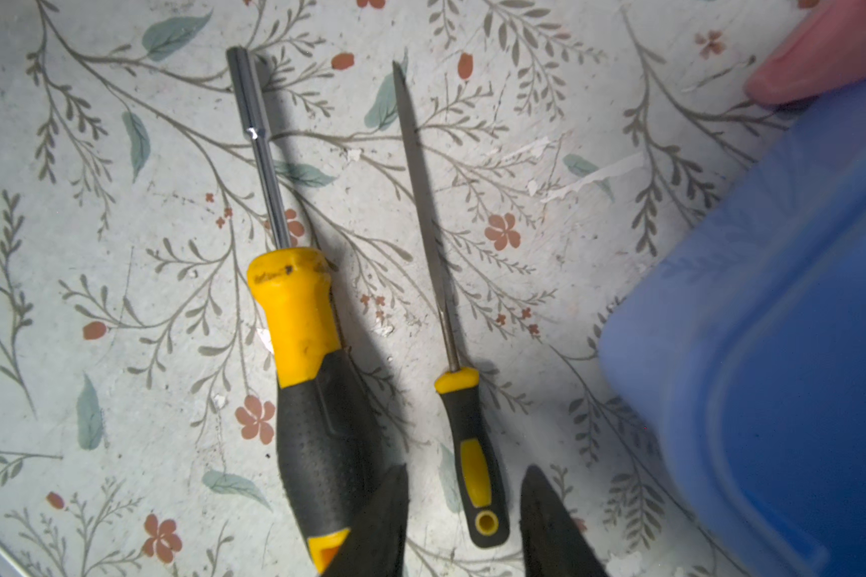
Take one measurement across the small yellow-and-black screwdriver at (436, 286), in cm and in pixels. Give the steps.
True span ~ 16.4 cm
Opposite edges: (395, 95), (492, 546)
Span in pixels = sqrt((492 - 395)**2 + (546 - 95)**2) = 461 px
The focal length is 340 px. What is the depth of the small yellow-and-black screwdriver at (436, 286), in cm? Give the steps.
Distance from the camera = focal length * true span / span in pixels = 340 * 16.4 / 461 = 12.1 cm
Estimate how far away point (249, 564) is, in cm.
14.0
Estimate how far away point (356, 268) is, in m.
0.136
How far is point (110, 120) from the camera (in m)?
0.141
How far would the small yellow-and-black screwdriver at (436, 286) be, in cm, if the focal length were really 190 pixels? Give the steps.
Distance from the camera = focal length * true span / span in pixels = 190 * 16.4 / 461 = 6.8 cm
